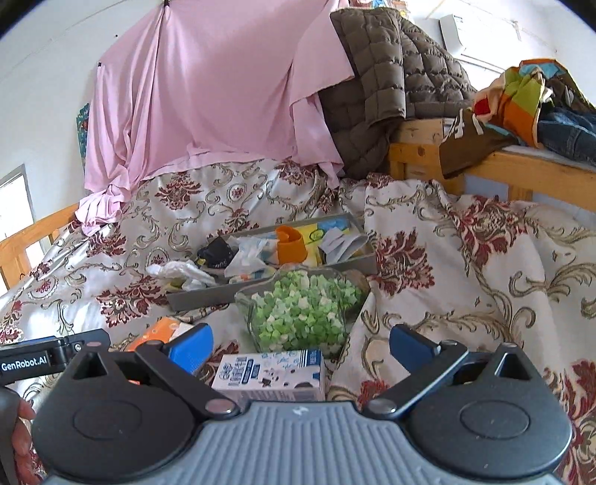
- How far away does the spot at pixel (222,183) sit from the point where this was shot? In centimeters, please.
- 76.7 cm, roughly.
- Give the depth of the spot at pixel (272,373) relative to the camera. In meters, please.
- I'd estimate 0.253 m.
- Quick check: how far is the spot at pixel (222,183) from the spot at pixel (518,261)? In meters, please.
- Approximately 0.746 m.
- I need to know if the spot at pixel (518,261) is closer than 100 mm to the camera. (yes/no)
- No
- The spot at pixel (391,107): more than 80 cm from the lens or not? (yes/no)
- No
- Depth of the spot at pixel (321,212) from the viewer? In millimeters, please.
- It's roughly 710 mm from the lens.
